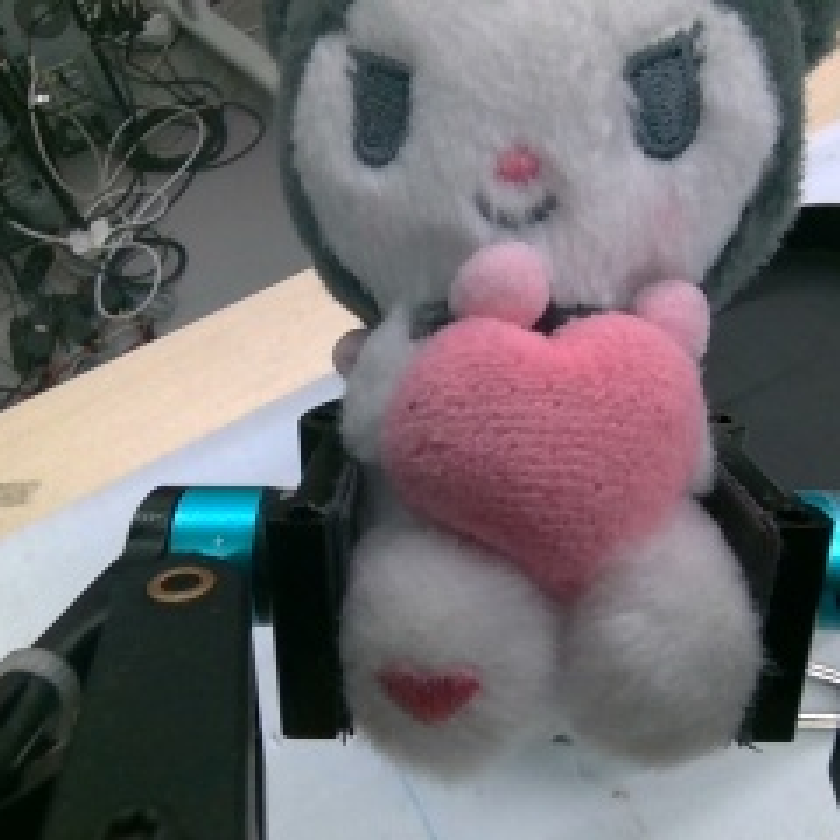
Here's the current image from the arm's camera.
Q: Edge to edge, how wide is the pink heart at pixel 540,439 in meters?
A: 0.022
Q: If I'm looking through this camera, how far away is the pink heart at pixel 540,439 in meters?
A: 0.054
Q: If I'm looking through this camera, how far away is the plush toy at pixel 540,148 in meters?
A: 0.061
